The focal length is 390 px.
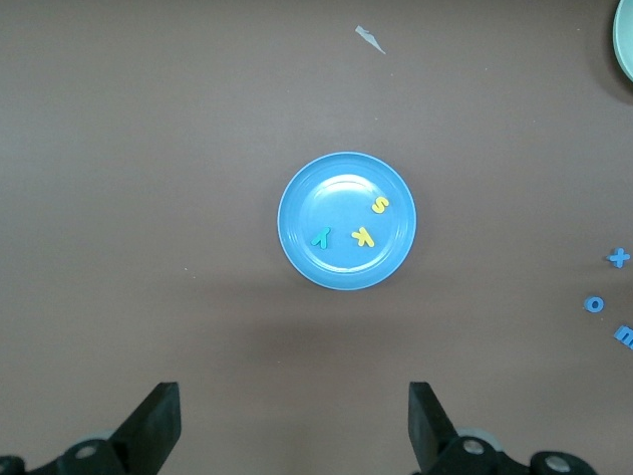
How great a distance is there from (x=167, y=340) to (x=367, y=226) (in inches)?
13.95

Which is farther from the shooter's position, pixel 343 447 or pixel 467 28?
pixel 343 447

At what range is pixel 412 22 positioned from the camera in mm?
548

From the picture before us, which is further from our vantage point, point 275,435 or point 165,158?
point 275,435

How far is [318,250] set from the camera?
57.5cm

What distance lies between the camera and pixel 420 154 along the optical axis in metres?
0.567

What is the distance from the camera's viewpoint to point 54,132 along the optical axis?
0.569 m

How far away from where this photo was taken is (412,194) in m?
0.573

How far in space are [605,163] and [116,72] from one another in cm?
72.3

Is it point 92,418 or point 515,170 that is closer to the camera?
point 515,170

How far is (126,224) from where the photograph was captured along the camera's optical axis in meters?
0.582

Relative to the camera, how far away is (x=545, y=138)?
1.845 ft

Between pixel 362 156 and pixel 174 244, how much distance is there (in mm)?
307

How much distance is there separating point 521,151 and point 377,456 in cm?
52.0

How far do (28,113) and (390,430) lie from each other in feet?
2.376

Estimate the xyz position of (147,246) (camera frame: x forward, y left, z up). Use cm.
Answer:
(58.5, 25.3, -1.4)

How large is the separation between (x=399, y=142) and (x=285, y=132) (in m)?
0.167

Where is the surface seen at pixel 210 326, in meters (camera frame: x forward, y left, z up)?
(0.596, 0.163, -0.137)

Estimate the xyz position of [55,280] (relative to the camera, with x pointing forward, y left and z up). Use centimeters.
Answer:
(59.2, 39.8, -6.6)

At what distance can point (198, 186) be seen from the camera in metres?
0.575

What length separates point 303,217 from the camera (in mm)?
569
